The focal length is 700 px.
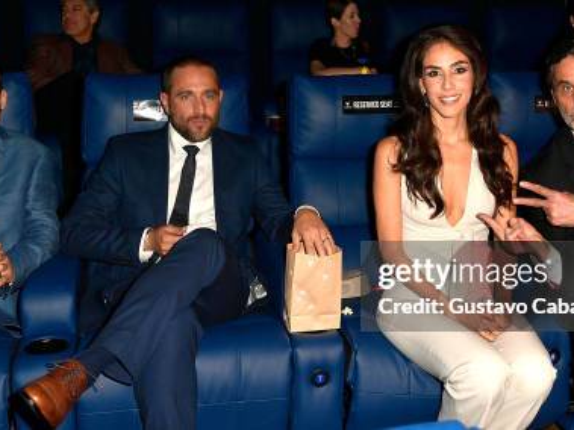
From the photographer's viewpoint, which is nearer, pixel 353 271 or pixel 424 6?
pixel 353 271

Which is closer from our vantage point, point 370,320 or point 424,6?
point 370,320

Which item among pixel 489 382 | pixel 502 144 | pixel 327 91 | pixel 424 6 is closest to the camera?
pixel 489 382

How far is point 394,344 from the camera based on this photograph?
2.13 m

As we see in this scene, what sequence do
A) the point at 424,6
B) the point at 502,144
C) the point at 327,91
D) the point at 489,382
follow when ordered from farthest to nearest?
the point at 424,6 > the point at 327,91 > the point at 502,144 > the point at 489,382

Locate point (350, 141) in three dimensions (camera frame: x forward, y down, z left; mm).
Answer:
(2810, -293, -253)

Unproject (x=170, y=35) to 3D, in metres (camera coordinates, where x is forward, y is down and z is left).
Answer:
(4.91, -1.26, 0.82)

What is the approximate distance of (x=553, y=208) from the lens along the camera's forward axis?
215 cm

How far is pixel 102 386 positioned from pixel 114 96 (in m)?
1.19

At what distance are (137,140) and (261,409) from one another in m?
1.07

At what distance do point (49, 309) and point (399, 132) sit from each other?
1.23 m

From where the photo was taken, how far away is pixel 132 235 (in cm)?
232

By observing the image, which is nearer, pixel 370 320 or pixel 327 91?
pixel 370 320

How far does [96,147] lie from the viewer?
8.93 feet

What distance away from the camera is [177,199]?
250 cm

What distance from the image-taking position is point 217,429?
2.11 meters

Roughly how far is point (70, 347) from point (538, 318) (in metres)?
1.46

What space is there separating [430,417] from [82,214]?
1.33 metres

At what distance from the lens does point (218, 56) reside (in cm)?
495

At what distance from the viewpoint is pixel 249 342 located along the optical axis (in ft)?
6.84

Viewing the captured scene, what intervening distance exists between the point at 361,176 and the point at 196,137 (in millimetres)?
717

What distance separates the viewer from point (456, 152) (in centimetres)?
230

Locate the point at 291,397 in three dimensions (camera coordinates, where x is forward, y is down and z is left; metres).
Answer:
(2.14, 0.55, -0.01)
